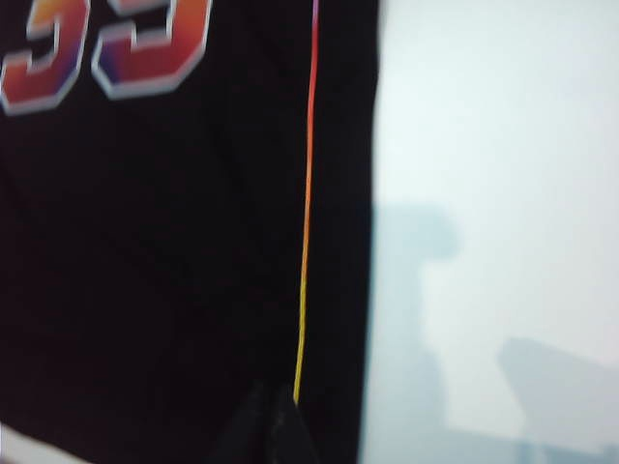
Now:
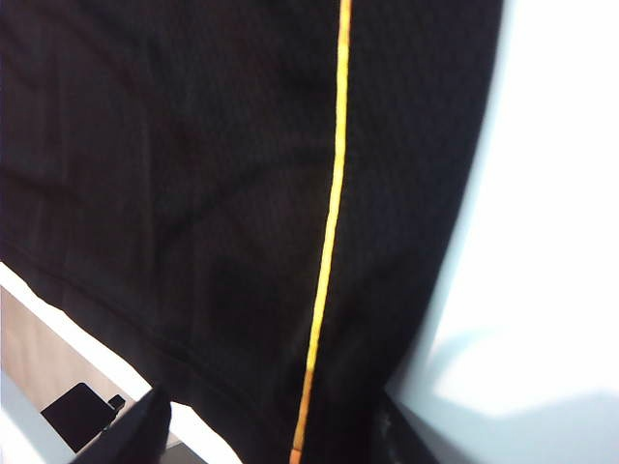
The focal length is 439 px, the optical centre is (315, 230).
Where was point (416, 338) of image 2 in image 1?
[355, 425]
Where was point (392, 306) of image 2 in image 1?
[343, 408]
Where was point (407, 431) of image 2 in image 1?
on the gripper
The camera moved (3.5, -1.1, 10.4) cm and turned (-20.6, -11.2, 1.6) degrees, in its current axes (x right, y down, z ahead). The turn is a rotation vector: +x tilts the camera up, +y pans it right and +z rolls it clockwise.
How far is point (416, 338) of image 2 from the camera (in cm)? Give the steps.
Match in image 1: (355, 425)
Lens distortion: small
With the camera's turn undone = (355, 425) rotated by (20.6, 11.2, -1.6) degrees = (441, 257)
Parallax in y = 257 - 338 = -81 px
Pixels from centre = 257 - 230 = 27 px
Depth = (focal length · move down - pixels from centre · move ahead) / parallax = (439 · (-1.1) - 27 · 10.4) / (-81) = (-482.9 - 280.8) / (-81) = -763.7 / (-81) = 9.4 cm
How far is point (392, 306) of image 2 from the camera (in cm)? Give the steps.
Match in image 1: (343, 408)
Lens distortion: small
With the camera's turn undone = (343, 408) rotated by (20.6, 11.2, -1.6) degrees = (429, 242)
Parallax in y = 242 - 306 = -64 px
Pixels from centre = 242 - 230 = 12 px
Depth = (focal length · move down - pixels from centre · move ahead) / parallax = (439 · (-1.1) - 12 · 10.4) / (-64) = (-482.9 - 124.8) / (-64) = -607.7 / (-64) = 9.5 cm
